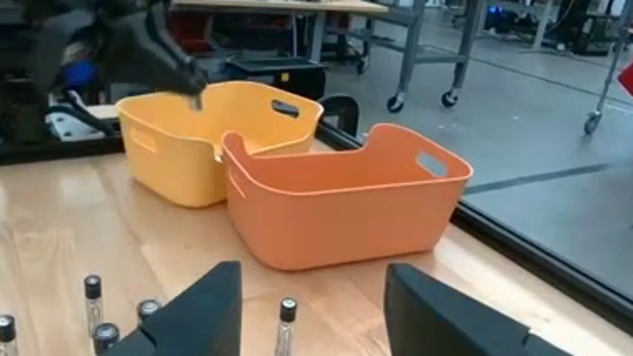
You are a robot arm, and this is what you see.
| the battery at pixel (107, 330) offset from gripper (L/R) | Left: 9.6 cm. |
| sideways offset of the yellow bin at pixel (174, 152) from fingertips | Left: 9.4 cm. |
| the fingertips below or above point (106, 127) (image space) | Below. |
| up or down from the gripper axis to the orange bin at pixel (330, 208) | Down. |
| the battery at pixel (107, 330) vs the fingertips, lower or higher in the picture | Lower. |
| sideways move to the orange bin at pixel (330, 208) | Right: 3.9 cm. |
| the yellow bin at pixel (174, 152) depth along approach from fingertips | 37.5 cm. |
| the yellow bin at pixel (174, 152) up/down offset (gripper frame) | Down: 8.8 cm. |
